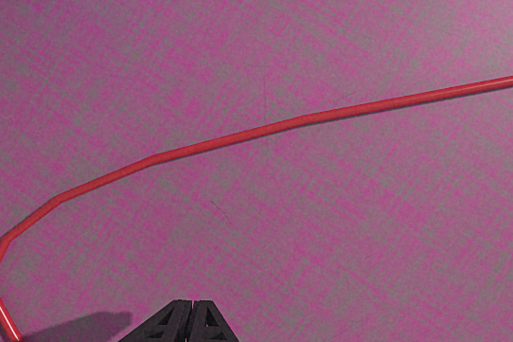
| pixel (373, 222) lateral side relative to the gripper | right |
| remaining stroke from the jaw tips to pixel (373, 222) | 21 mm |
